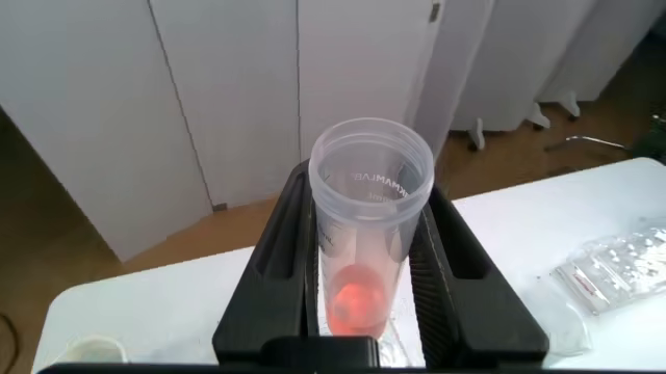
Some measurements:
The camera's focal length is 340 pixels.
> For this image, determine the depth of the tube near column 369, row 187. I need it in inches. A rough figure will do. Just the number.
5
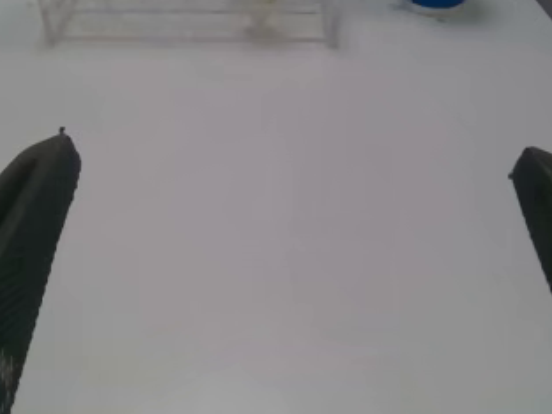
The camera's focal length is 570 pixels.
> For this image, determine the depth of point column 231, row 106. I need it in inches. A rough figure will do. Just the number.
16
